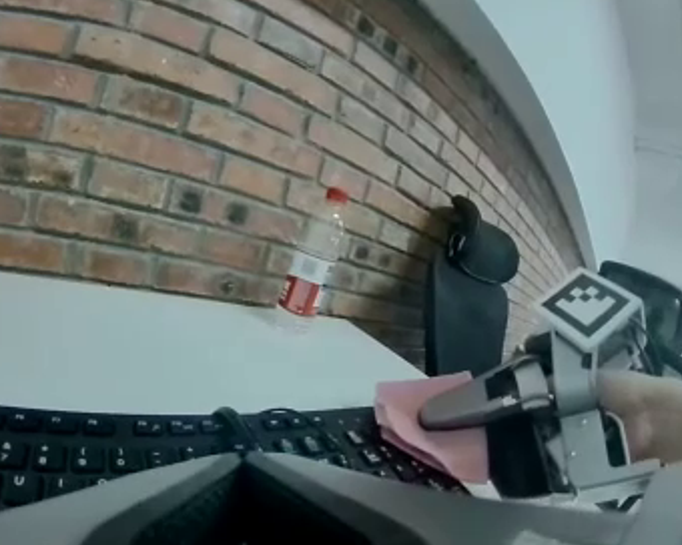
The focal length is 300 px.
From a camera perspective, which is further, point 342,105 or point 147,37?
point 342,105

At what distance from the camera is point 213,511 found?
7.0cm

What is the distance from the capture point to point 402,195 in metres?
0.682

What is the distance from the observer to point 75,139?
277 mm

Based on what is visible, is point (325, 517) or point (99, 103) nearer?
point (325, 517)

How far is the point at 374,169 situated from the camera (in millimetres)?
612

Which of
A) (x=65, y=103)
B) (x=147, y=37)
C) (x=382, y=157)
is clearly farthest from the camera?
(x=382, y=157)

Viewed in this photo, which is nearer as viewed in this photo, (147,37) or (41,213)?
(41,213)

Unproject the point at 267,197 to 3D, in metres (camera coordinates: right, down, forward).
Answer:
(-0.113, -0.124, 0.482)

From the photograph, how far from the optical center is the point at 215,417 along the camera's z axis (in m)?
0.167

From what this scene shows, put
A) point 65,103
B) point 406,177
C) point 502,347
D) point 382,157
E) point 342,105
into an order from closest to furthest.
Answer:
1. point 65,103
2. point 342,105
3. point 382,157
4. point 406,177
5. point 502,347

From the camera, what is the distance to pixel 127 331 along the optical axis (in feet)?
0.856

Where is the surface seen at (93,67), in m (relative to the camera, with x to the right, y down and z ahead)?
(-0.286, -0.283, 0.269)

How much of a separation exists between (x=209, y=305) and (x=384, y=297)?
42.8 cm

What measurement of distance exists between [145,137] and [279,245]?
10.80 inches

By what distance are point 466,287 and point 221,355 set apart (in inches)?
22.21

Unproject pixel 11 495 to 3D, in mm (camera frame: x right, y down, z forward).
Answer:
(-124, 90, 53)

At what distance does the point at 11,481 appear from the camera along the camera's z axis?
0.057m

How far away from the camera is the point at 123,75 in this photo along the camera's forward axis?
0.297 metres

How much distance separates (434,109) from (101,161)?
2.212 feet

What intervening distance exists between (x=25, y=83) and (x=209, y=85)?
0.249 meters

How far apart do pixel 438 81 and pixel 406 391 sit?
0.686 meters

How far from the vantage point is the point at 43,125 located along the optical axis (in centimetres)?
24.5
